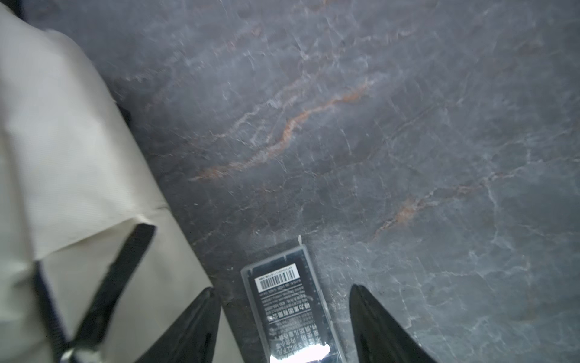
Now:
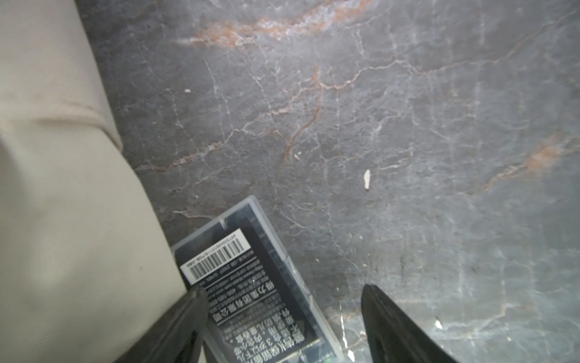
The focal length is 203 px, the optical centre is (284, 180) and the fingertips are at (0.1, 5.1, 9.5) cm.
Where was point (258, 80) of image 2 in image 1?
[232, 193]
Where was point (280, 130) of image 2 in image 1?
[246, 219]
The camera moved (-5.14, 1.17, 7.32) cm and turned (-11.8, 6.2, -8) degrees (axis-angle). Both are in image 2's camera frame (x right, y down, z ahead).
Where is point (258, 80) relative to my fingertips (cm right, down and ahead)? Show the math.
Same point in image 1: (232, 193)
Lens distortion: small, but non-square pixels can throw off triangulation
Depth by eye ≈ 9.9 cm
Right of the camera ≈ -1.3 cm
Down from the camera ≈ -4.6 cm
From the fingertips = (right, down, depth) - fingertips = (-1.3, -4.6, 9.9) - (0.1, 5.1, 9.5) = (-1.4, -9.7, 0.4) cm
Would closing now pinch that exact spot? no
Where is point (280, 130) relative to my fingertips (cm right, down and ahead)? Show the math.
Same point in image 1: (246, 219)
Lens distortion: small
Without the rotation = (246, 219) rotated by (11.8, -6.2, 8) degrees = (221, 170)
Parallax in x = 221 - 280 = -59 px
Pixels from centre = 221 - 284 = -63 px
Depth = (focal length · move right - pixels from centre · move ahead) / parallax = (203 · (-5.14) - (-63) · 7.32) / (-59) = (-1043.42 - (-461.16)) / (-59) = -582.26 / (-59) = 9.9 cm
Right of the camera = (x - centre x) · depth / focal length = (280 - 284) · 9.9 / 203 = -0.2 cm
Down from the camera = (y - centre y) · depth / focal length = (130 - 180) · 9.9 / 203 = -2.4 cm
From the fingertips = (right, down, depth) - fingertips = (-0.2, -2.4, 9.9) - (0.1, 5.1, 9.5) = (-0.3, -7.5, 0.4) cm
Would closing now pinch that exact spot? no
